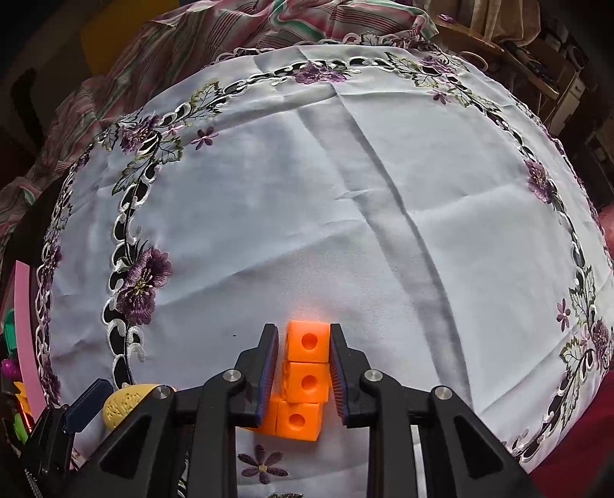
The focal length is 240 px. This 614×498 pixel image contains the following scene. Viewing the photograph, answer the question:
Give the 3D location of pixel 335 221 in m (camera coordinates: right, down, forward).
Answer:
(0.022, -0.030, 0.149)

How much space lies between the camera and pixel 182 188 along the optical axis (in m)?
0.173

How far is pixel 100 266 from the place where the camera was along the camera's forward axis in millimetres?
158

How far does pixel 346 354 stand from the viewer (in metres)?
0.094

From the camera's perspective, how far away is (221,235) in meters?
0.154

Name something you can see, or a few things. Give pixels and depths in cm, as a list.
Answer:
- blocks (305, 377): 10.2 cm

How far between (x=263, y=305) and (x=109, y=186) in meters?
0.231

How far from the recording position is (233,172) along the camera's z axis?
0.171 m

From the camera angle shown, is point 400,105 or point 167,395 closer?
point 167,395

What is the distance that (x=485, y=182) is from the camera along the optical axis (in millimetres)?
150

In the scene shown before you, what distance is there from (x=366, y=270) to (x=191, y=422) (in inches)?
4.71

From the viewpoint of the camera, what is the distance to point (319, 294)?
13.6cm

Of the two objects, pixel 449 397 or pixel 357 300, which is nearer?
pixel 449 397

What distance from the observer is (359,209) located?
15.1 centimetres

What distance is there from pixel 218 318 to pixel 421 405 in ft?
0.389

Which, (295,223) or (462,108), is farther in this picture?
(462,108)

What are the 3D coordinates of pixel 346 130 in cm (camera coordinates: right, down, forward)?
(3.8, -11.7, 17.4)

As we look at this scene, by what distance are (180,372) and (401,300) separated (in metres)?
0.145
